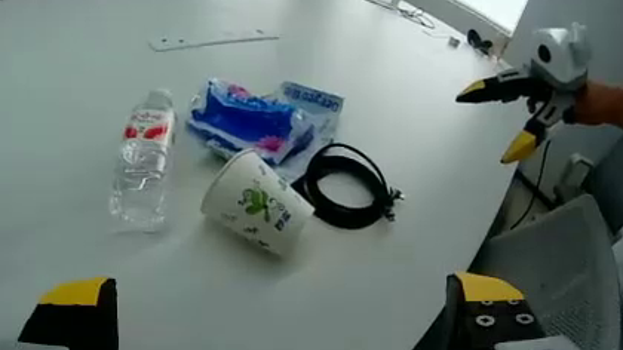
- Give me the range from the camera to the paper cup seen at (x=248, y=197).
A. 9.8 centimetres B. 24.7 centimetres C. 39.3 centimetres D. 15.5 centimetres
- B
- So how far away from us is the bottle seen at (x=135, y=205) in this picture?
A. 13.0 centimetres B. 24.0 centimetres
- B
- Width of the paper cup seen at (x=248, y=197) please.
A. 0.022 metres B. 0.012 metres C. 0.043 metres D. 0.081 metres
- D
